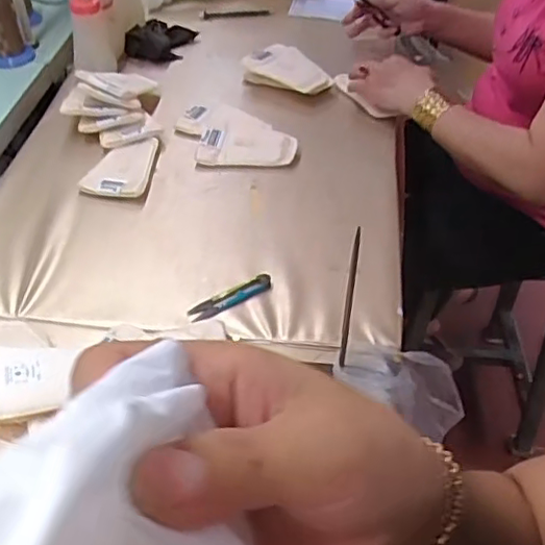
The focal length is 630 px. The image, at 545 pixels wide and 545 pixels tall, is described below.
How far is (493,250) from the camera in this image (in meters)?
0.968

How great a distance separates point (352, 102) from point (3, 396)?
2.256ft

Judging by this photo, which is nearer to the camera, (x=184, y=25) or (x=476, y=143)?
(x=476, y=143)

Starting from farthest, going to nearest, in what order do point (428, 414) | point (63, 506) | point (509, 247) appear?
point (509, 247)
point (428, 414)
point (63, 506)

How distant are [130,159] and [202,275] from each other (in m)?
0.234

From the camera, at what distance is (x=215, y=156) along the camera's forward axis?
853mm

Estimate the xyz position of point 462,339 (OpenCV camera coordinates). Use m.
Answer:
(0.482, 0.172, 1.651)

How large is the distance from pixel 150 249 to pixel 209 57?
1.572 feet

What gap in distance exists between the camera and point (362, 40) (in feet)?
3.611

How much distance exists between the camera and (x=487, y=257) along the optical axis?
976mm

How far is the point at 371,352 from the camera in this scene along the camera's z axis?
617 mm

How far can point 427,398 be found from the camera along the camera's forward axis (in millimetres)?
740

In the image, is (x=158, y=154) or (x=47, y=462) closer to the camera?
(x=47, y=462)

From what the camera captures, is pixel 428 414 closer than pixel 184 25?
Yes

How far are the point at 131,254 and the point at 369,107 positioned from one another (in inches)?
16.94

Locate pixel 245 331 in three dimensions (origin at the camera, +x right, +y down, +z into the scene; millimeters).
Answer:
(-28, 61, 651)

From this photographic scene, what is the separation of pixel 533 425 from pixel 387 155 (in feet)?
2.457

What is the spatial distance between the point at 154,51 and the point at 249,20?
0.218 meters

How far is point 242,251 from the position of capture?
0.733 meters

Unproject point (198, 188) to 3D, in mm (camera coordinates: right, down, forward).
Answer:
(-97, -109, 823)

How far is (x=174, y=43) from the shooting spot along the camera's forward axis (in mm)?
1081

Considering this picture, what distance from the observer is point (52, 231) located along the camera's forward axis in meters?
0.761

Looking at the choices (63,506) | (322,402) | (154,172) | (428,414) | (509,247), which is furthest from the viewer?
(509,247)
